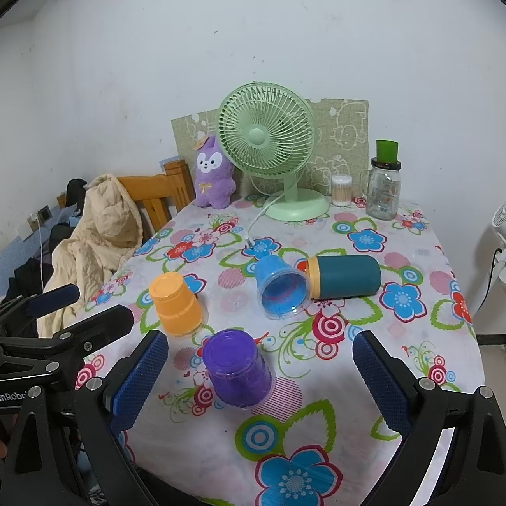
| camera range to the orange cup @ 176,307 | 30.1 cm. |
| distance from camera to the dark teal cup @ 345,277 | 32.0 cm. |
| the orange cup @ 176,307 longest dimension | 9.3 cm. |
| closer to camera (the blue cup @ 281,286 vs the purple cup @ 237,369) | The purple cup. |
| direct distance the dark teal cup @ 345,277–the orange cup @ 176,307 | 23.5 cm. |
